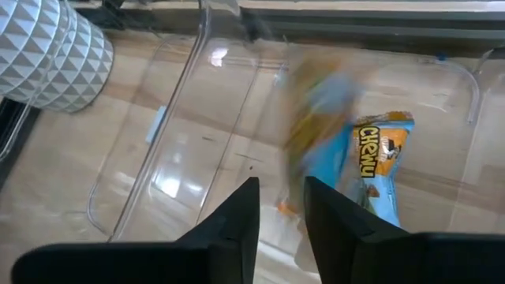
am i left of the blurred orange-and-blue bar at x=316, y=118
Yes
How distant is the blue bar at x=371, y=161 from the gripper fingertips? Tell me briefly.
From the fingertips, the distance to the blue bar at x=371, y=161 comes to 8.1 centimetres.
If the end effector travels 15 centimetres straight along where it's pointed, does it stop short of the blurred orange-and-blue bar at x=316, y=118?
No
